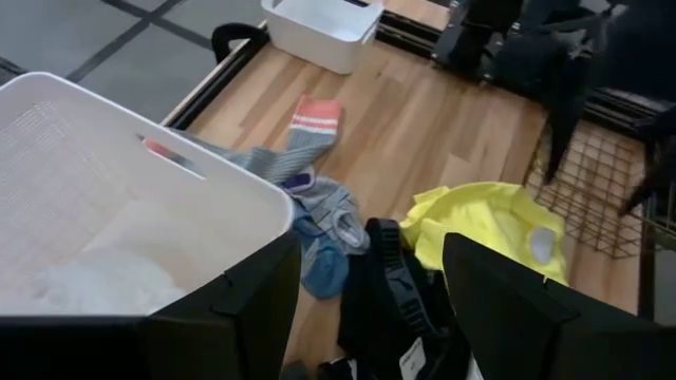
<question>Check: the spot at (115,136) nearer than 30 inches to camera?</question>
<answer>yes</answer>
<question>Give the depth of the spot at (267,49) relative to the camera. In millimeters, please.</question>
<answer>675 millimeters</answer>
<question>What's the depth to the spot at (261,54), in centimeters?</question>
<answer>66.7 centimeters</answer>
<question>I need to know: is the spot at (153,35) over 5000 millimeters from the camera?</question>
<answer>no</answer>
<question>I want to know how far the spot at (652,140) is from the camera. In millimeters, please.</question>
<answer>625 millimeters</answer>
